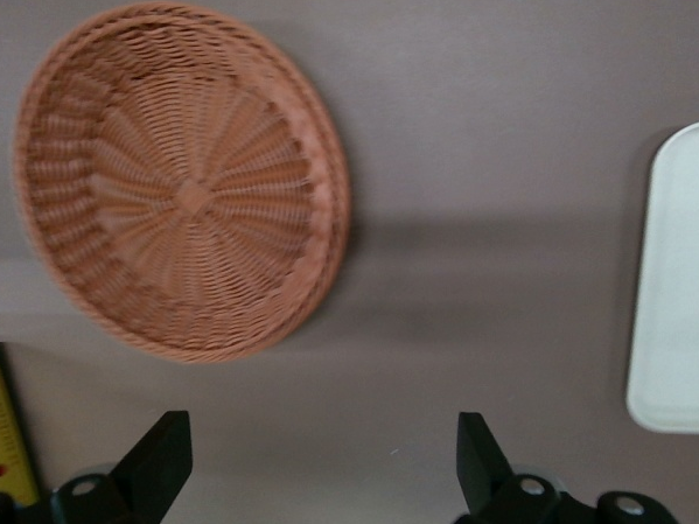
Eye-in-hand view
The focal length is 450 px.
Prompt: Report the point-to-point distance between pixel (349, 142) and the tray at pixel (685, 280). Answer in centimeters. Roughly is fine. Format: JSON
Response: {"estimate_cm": 30}

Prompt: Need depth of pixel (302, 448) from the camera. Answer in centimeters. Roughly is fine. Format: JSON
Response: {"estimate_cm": 49}

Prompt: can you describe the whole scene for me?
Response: a round wicker basket sits empty at the upper left of a plain grey surface, and a pale object with rounded corners is cut off by the right edge. two black gripper fingers reach in from the bottom, and a bit of something yellow with a dark edge shows at the lower left.

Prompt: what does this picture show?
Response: it shows a round woven basket and part of a pale, round-cornered object on a grey surface, with two black gripper fingers at the bottom.

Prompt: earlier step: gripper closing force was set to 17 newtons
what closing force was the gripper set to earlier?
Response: it was set to 17 newtons.

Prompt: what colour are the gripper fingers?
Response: they're black.

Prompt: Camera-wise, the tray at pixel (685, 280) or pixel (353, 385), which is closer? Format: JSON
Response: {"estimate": "tray at pixel (685, 280)"}

